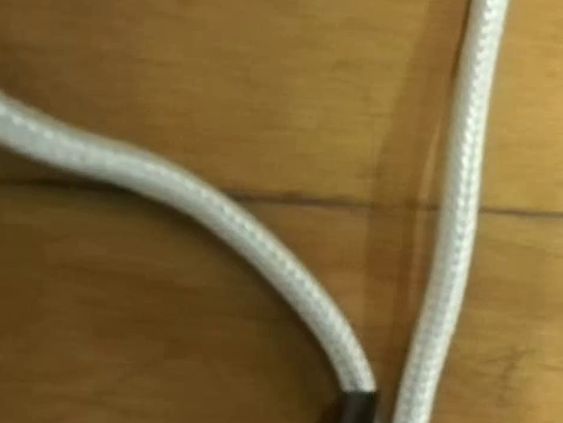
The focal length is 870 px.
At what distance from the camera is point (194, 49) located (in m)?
0.148

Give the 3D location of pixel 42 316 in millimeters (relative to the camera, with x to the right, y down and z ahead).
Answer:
(-37, 17, 147)

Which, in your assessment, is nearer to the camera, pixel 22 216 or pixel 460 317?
pixel 22 216

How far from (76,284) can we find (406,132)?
0.062 metres

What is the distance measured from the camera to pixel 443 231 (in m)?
0.163

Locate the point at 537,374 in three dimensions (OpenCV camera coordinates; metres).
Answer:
(0.053, 0.034, 0.175)

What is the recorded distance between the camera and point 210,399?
15.6 centimetres

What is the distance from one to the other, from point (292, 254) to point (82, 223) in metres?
0.034

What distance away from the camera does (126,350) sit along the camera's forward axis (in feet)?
0.495

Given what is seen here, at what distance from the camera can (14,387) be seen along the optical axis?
5.77 inches

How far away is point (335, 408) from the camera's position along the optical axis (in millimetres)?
162

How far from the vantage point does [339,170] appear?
157 mm

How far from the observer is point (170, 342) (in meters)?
0.153

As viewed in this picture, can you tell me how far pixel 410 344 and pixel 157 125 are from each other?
0.200 feet

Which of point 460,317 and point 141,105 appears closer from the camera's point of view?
point 141,105

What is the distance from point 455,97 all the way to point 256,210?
0.043 m
